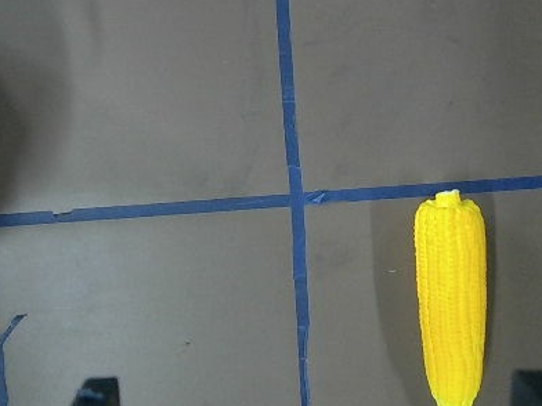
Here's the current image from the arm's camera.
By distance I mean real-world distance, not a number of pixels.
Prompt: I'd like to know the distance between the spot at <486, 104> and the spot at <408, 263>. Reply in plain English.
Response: Close to 13.7 cm.

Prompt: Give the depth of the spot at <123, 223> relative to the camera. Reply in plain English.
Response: Somewhere near 50.0 cm.

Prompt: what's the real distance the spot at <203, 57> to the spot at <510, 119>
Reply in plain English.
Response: 24.0 cm or so.

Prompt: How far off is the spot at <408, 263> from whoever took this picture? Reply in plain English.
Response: 50.9 cm or so.

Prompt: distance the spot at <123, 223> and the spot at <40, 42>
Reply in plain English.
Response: I'd say 15.2 cm.

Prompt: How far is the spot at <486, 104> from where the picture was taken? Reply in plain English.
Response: Roughly 49.0 cm from the viewpoint.

